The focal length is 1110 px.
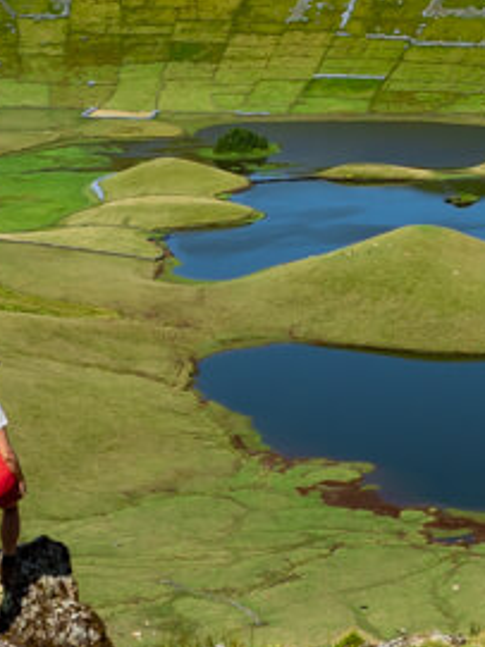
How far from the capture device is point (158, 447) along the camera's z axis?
61732 mm

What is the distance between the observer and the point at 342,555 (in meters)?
46.3

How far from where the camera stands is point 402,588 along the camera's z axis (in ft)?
137

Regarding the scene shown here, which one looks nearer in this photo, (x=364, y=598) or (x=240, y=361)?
(x=364, y=598)

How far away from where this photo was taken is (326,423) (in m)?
66.8

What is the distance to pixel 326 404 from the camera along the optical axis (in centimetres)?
7003

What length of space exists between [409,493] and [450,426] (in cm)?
1051

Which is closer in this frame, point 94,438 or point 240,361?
point 94,438

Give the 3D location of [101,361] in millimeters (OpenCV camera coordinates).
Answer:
(-9603, 2638, 76187)

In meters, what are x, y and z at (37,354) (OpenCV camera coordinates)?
(-13.69, 2.10, 74.53)

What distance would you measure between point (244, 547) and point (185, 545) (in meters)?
2.53

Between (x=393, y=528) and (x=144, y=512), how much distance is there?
11596mm

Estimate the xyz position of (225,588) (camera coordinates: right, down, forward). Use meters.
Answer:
(-0.59, 9.75, 41.15)

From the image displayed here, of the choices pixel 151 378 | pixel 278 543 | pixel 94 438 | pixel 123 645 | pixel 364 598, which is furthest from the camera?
pixel 151 378

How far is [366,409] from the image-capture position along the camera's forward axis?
2718 inches

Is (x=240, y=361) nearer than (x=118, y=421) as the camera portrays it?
No

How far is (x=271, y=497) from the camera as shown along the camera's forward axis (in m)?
55.1

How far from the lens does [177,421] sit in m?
65.9

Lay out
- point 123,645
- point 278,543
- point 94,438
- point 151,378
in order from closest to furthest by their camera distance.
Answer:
point 123,645
point 278,543
point 94,438
point 151,378

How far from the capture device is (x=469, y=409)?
6853 centimetres

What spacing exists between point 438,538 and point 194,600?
1485 centimetres

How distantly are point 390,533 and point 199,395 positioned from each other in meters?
24.4

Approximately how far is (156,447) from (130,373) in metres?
13.5
